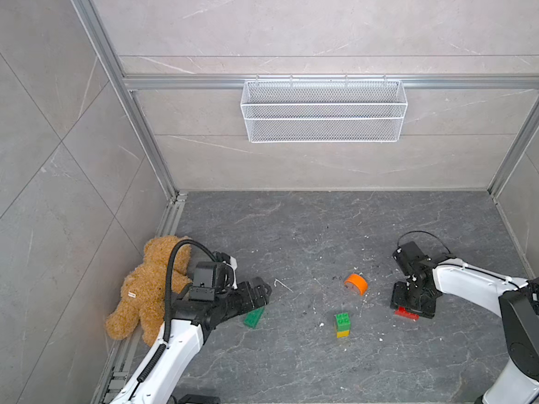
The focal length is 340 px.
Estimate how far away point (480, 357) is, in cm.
86.4
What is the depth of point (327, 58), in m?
0.890
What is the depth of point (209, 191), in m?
1.247
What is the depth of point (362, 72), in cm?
93.2
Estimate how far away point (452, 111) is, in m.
1.027
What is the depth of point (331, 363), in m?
0.850
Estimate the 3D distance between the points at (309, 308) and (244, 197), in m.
0.491
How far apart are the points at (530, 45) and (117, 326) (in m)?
1.308
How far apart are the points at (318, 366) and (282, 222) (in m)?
0.481
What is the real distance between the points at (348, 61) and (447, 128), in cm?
39.2
